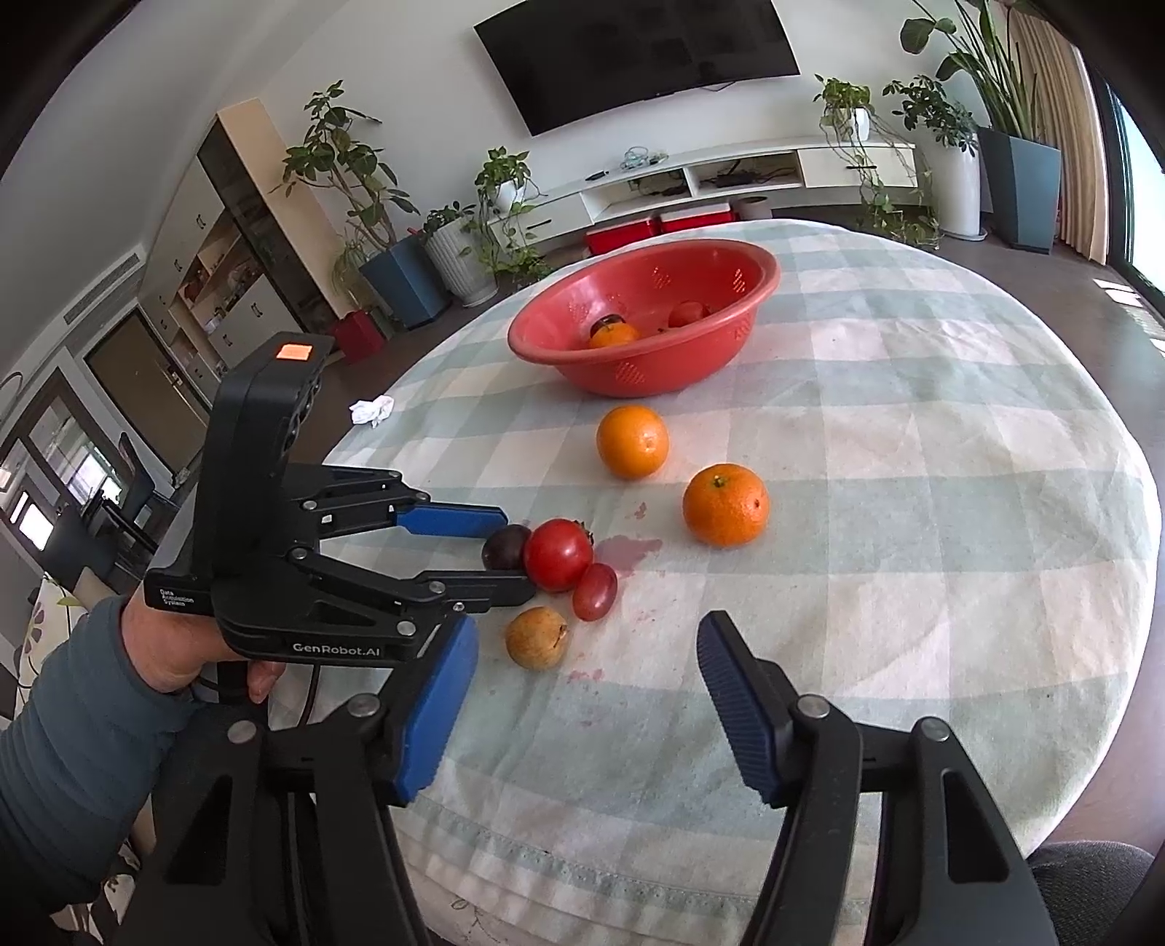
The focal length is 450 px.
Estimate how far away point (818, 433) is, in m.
0.21
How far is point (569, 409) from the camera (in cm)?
31.1
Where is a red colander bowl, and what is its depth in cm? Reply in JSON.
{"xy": [729, 277], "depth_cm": 30.2}
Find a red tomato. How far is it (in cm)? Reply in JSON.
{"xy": [555, 557], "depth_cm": 19.6}
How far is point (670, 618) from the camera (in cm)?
18.0
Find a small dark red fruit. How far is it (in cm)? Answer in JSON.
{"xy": [596, 589], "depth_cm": 18.8}
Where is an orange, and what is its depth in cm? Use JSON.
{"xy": [726, 497], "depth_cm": 17.5}
